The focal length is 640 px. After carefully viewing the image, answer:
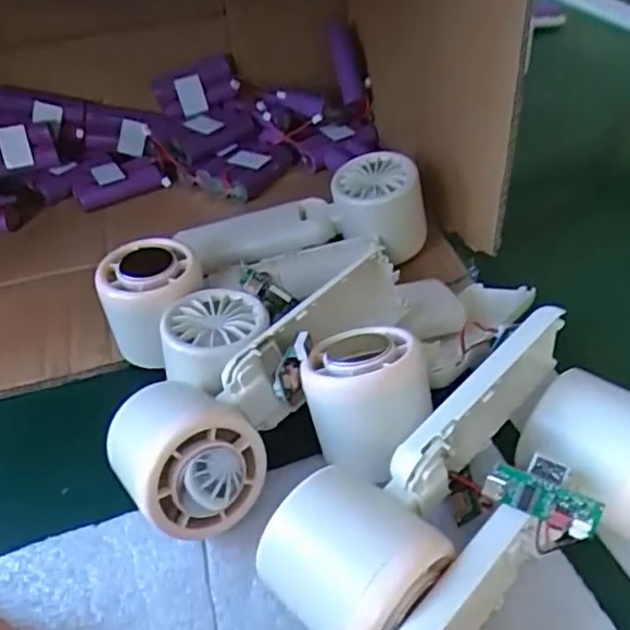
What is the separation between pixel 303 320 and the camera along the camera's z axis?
309mm

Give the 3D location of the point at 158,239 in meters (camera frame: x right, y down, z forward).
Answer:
(-0.089, -0.043, 0.365)

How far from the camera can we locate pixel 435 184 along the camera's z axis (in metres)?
0.453

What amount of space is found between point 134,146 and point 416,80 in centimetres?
23.9

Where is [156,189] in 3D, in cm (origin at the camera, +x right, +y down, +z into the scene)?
(-12.4, -9.8, 50.3)

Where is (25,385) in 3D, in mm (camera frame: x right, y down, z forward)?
(-167, 40, 371)

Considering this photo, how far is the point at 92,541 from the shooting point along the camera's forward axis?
28.7cm

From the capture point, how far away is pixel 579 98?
1115mm

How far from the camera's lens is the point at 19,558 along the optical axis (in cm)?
28.6

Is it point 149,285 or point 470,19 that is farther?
point 470,19

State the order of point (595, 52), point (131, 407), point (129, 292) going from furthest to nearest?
point (595, 52) → point (129, 292) → point (131, 407)

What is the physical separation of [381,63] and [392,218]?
18.4cm

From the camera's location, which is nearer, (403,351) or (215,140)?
(403,351)

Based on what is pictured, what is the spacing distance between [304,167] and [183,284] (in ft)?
0.709

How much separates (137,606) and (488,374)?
0.173m

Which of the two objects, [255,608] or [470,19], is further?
[470,19]

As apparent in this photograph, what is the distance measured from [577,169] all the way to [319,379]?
117.5 cm

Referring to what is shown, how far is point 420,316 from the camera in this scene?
35.4 centimetres

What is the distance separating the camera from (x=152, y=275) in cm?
33.7

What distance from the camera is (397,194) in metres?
0.388

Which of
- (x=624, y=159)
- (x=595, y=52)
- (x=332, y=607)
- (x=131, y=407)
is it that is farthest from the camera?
(x=624, y=159)

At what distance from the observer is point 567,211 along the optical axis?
1382 millimetres

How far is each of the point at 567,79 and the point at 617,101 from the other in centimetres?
14.8
